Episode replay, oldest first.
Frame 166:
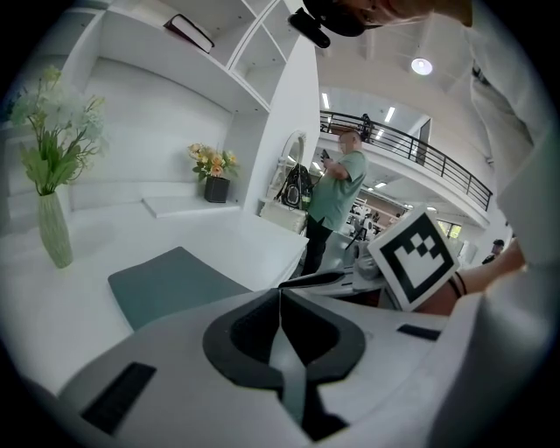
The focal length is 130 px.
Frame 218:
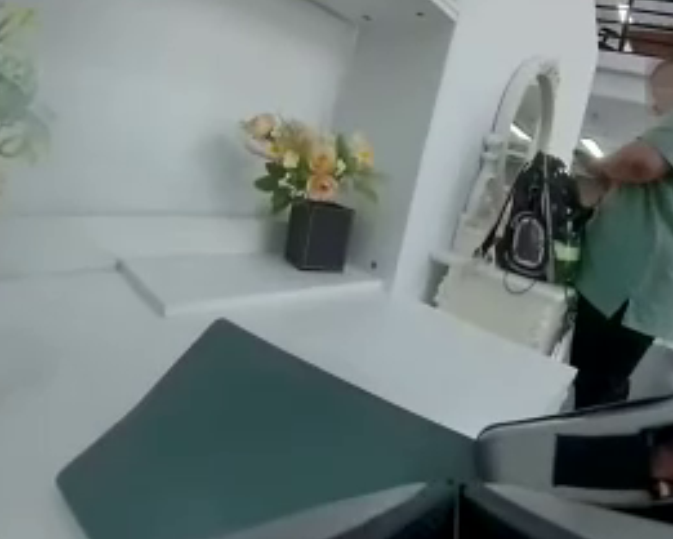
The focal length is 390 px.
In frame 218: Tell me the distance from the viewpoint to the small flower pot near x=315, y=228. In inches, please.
27.9 inches.
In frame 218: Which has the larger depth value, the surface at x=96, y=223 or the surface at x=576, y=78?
The surface at x=576, y=78.
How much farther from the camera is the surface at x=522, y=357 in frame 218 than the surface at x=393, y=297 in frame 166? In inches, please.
18.4 inches.
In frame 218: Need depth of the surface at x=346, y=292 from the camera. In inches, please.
27.3 inches.
